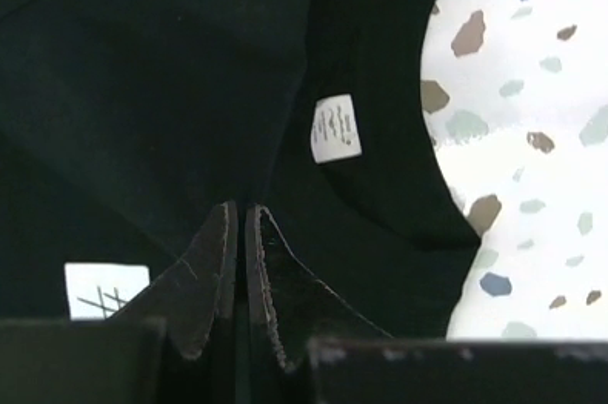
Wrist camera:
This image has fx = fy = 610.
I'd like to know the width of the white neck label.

0.9 in

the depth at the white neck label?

11.8 in

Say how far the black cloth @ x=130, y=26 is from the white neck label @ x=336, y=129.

4.5 in

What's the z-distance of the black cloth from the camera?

11.9 in

